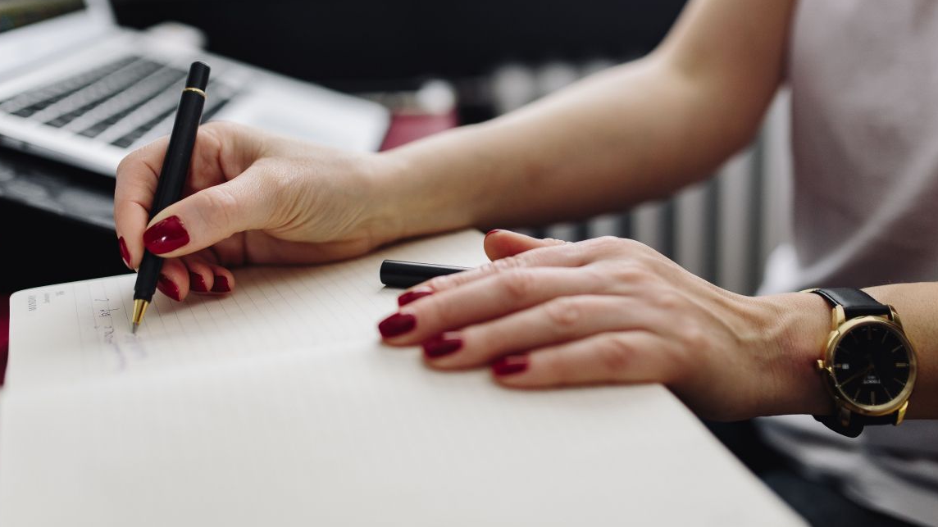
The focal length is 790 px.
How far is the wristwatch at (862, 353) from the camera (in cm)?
41.5
